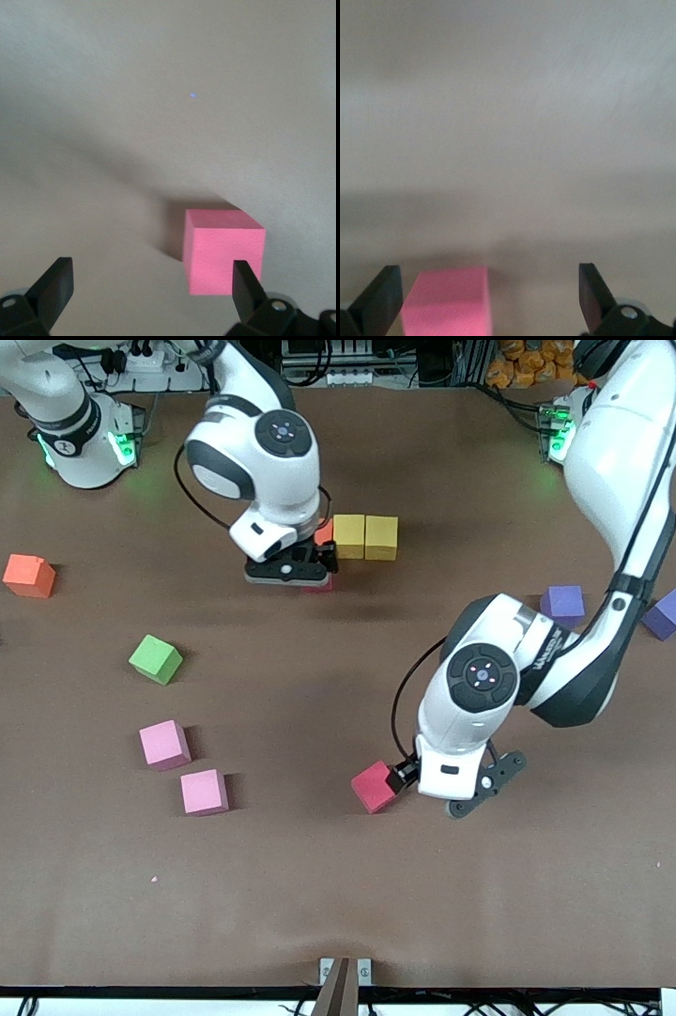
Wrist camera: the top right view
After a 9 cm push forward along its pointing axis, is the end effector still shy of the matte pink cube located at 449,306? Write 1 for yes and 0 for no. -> 0
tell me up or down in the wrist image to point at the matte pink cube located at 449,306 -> down
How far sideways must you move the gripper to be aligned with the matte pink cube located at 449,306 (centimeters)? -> left by 3.1 cm
